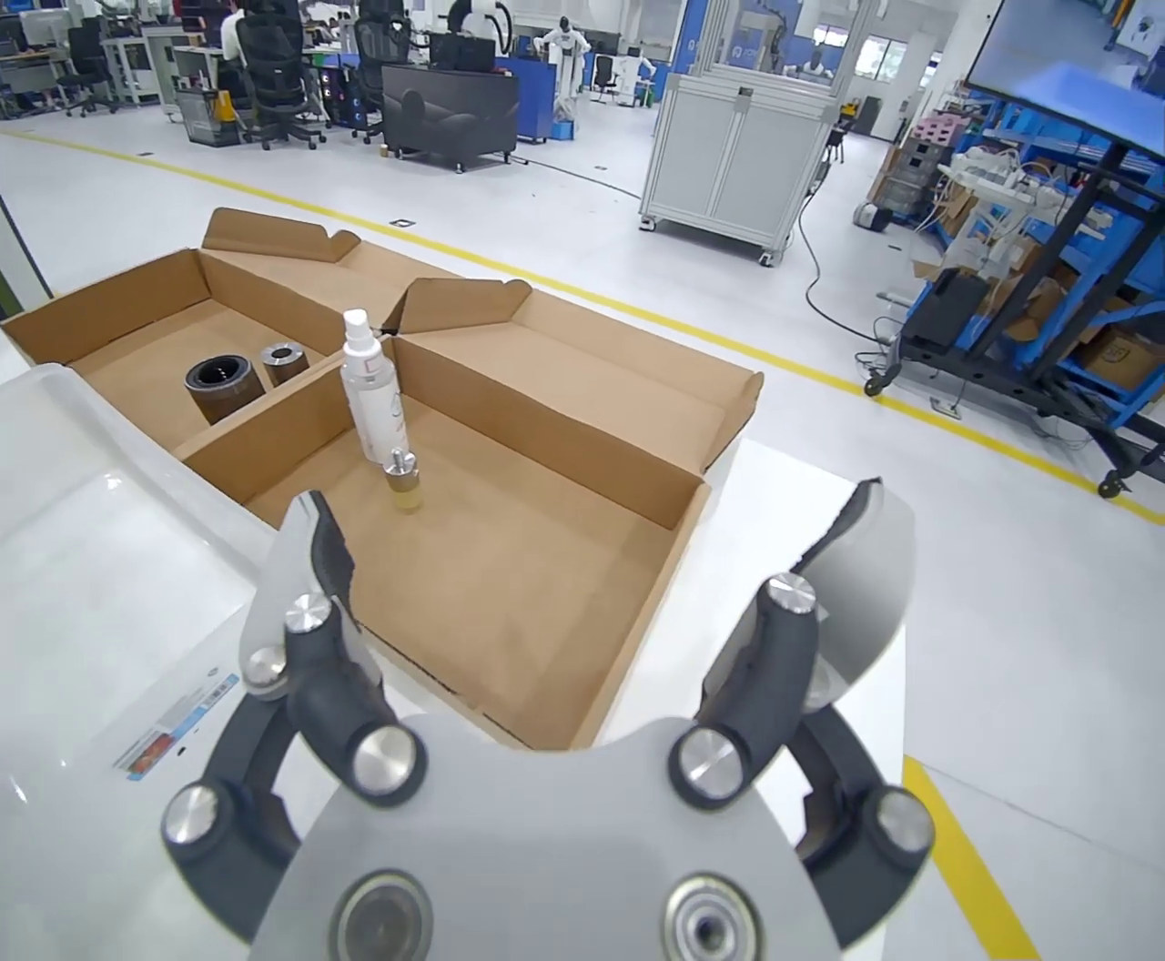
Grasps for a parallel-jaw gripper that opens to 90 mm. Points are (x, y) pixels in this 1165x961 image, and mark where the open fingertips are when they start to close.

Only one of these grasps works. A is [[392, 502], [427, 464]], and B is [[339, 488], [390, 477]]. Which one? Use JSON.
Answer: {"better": "A", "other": "finger_hits_object"}

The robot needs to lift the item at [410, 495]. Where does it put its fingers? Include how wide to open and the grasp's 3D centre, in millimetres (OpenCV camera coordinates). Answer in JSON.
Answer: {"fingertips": [[365, 482], [440, 477]], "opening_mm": 58, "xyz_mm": [-132, 12, 354]}

